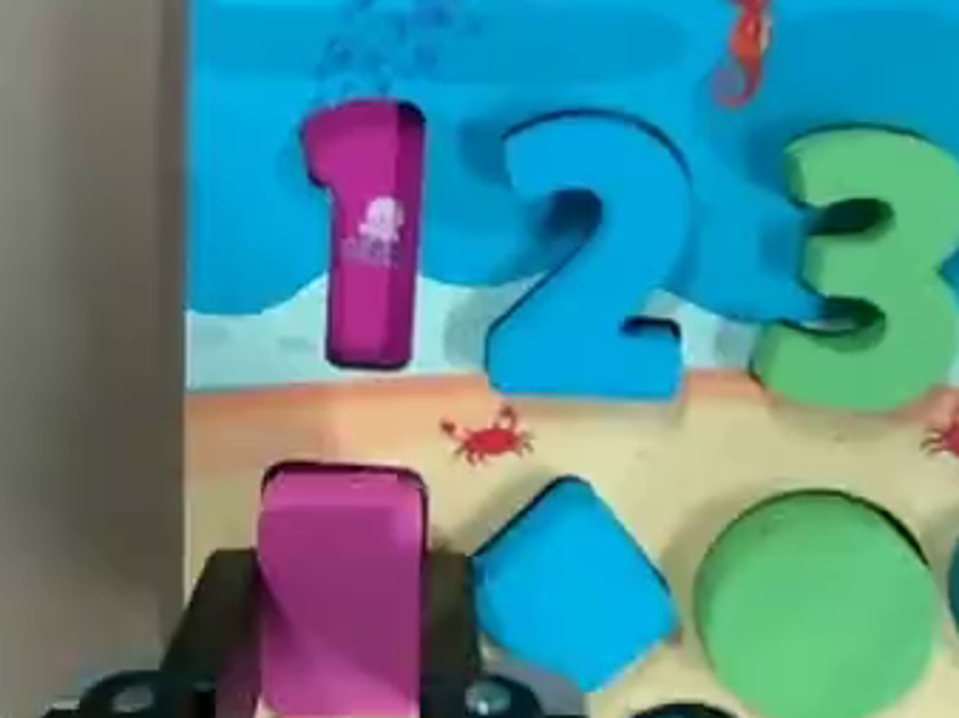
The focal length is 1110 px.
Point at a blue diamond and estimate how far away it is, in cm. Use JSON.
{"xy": [568, 583], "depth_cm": 16.9}
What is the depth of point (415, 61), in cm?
16.0
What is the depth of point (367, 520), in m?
0.15
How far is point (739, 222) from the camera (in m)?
0.16
